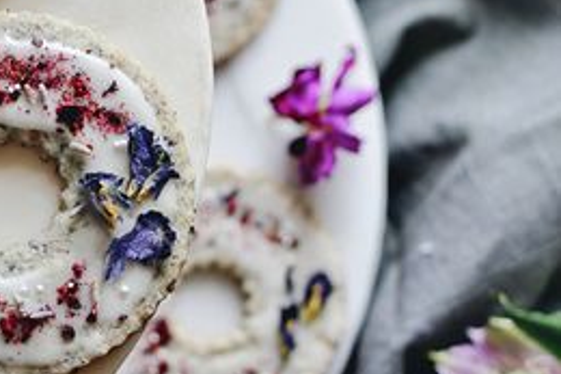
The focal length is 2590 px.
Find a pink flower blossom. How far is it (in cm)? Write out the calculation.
Position in the image: (322, 117)
Edges: (311, 184), (352, 48)
Size in pixels = sqrt((352 - 311)**2 + (184 - 48)**2) = 142 px
True size ~ 3.9 cm
Depth = focal length * true size / size in pixels = 2590 * 3.9 / 142 = 71.1 cm
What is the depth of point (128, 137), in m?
0.583
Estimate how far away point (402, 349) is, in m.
0.724
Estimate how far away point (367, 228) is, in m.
0.726
